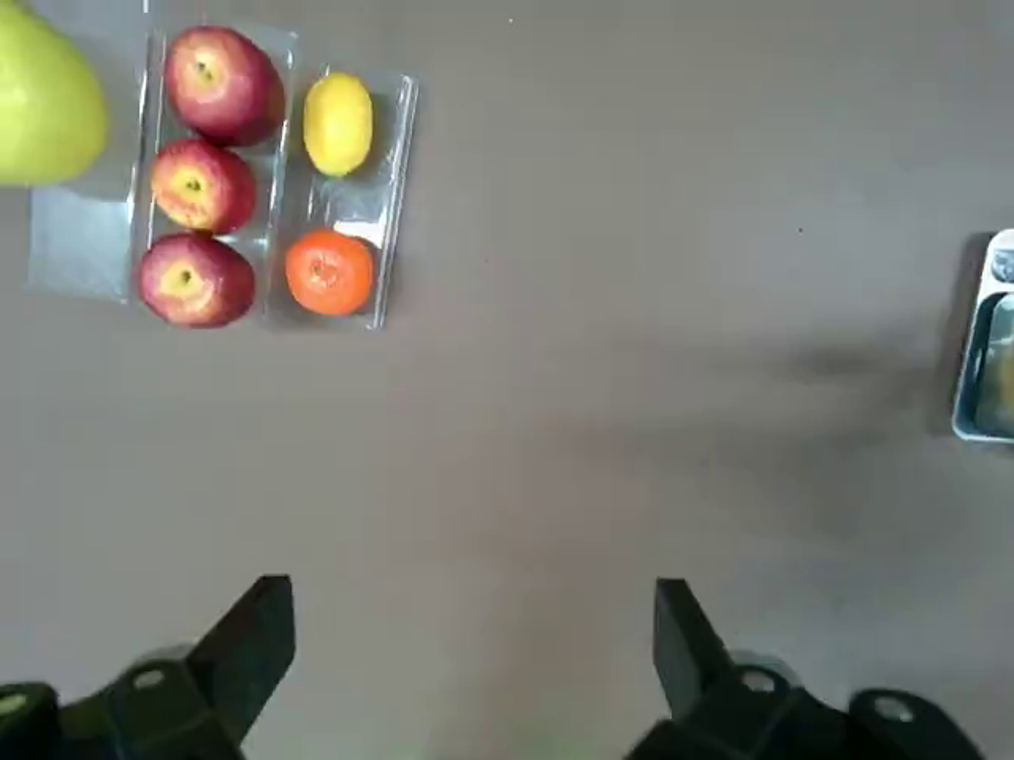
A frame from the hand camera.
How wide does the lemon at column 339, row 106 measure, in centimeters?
5.5 centimeters.
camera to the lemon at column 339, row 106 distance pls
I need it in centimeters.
49.9 centimeters.
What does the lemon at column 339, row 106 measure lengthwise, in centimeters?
8.1 centimeters.
